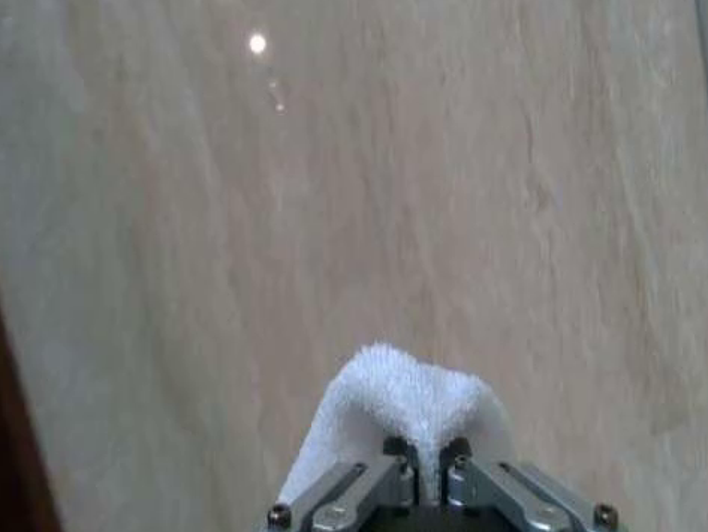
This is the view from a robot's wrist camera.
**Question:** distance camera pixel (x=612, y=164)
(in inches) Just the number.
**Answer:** 12.5

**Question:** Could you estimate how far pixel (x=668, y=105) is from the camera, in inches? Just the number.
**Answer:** 12.4

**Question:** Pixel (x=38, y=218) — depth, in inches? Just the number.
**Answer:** 12.8

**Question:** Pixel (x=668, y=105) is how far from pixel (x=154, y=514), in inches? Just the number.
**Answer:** 16.0

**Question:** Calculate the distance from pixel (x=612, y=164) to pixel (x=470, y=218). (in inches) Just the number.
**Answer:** 4.0

